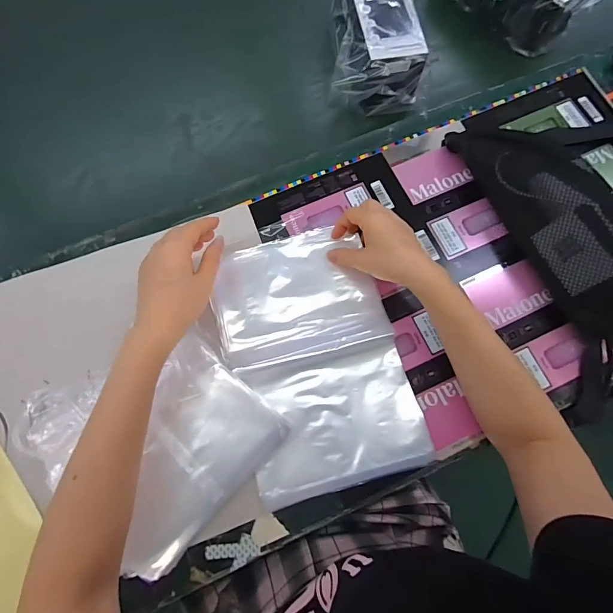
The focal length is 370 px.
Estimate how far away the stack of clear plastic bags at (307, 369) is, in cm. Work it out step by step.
Edge pixels: (270, 241), (345, 488)
Actual size: about 28.8 cm
Size in the image = sqrt((345 - 270)^2 + (488 - 241)^2) = 258 px
Depth = focal length * actual size / size in the image = 370 * 28.8 / 258 = 41.3 cm
